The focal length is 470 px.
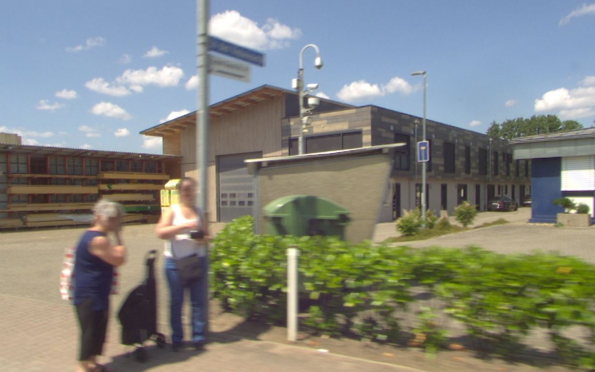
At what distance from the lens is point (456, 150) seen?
41.2m

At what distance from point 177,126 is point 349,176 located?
3631 cm

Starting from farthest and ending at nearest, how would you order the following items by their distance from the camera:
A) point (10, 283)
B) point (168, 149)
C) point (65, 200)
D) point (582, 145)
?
point (168, 149)
point (65, 200)
point (582, 145)
point (10, 283)

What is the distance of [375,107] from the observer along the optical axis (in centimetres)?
3040

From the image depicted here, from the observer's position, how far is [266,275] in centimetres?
478

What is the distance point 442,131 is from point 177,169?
77.2ft

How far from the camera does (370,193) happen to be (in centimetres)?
738

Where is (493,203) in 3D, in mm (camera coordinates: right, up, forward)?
(18618, -1593, 45215)

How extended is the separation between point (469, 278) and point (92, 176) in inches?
1502

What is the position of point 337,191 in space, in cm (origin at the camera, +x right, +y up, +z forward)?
(62, -9, 732)

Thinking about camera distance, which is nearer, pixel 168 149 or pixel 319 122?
pixel 319 122

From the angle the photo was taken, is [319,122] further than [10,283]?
Yes

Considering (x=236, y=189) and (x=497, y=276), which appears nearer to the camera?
(x=497, y=276)

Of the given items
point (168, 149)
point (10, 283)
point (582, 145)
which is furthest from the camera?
point (168, 149)

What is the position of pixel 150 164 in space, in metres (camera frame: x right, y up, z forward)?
(-13.64, 1.93, 42.68)

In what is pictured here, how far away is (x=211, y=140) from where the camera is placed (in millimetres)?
4877

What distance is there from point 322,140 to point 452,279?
28496 mm

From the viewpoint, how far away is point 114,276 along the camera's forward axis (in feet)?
12.2

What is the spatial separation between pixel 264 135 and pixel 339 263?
3188cm

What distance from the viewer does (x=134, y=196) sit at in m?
40.2

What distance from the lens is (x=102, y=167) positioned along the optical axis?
39014 mm

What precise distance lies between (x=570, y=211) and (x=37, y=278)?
59.7ft

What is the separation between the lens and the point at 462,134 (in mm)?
42582
